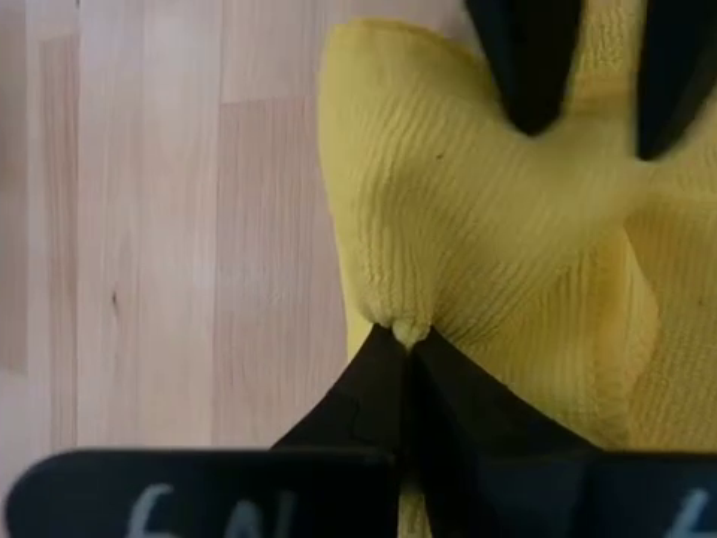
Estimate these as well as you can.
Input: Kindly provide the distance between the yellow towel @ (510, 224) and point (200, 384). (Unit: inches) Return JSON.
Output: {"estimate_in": 5.9}
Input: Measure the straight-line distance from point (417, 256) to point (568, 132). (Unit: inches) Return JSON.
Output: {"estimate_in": 1.8}
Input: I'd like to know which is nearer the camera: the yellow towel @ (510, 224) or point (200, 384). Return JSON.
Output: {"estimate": "yellow towel @ (510, 224)"}
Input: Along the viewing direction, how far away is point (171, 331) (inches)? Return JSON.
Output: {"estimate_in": 8.2}
